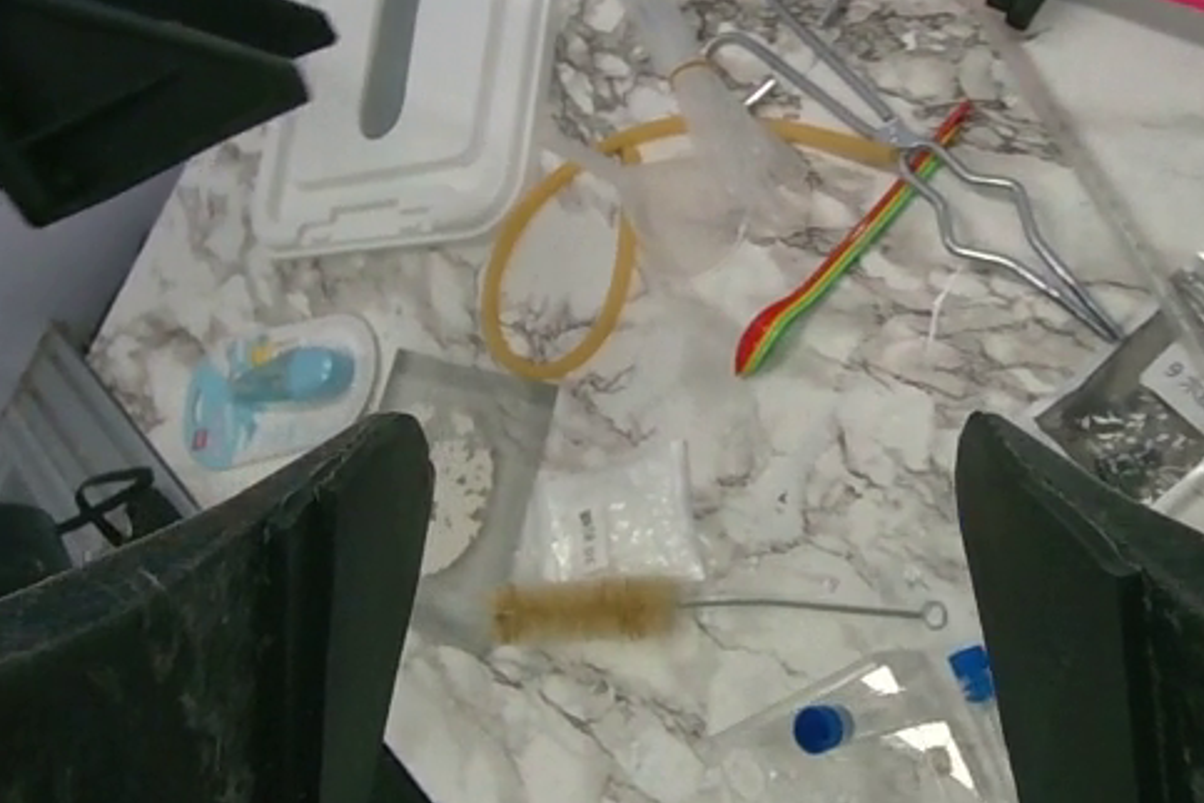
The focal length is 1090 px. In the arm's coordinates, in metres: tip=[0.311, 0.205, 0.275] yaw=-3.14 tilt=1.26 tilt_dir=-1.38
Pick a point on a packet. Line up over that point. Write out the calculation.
Packet: at (1187, 380)
Spot straight below the gripper: (1111, 576)
Offset right in the image ≈ 0.034 m
Offset up in the image ≈ 0.061 m
Image right, in the arm's axes = (cos(yaw), sin(yaw)) = (cos(-3.14), sin(-3.14)) = (-1.000, -0.002)
Image up, in the arm's axes = (-sin(yaw), cos(yaw)) = (0.002, -1.000)
Move = offset right × image right + offset up × image up = 0.034 × (-1.000, -0.002) + 0.061 × (0.002, -1.000) = (-0.034, -0.061) m
Goal = tip + move = (0.311, 0.205) + (-0.034, -0.061) = (0.277, 0.144) m
Length of the move = √((-0.034)² + (-0.061)²) = 0.070 m
Lined up before the move (within 0.02 m)? 0.070 ≥ 0.02, so no
